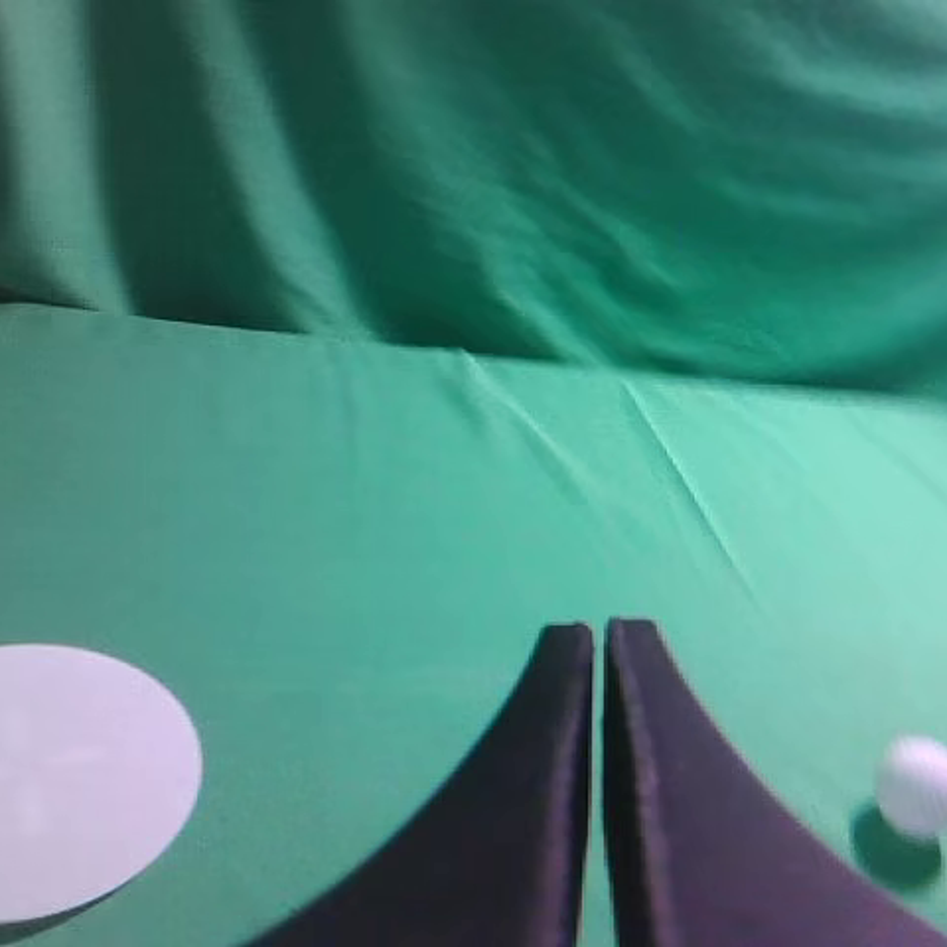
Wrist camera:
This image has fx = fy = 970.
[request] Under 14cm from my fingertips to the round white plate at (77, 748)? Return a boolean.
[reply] False
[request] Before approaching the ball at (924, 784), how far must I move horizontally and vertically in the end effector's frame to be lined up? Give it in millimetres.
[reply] 136mm to the right; 207mm down
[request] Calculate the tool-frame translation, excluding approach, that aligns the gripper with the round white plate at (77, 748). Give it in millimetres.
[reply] 191mm to the left; 162mm down
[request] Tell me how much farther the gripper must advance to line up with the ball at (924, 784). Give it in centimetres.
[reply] ~22.9cm
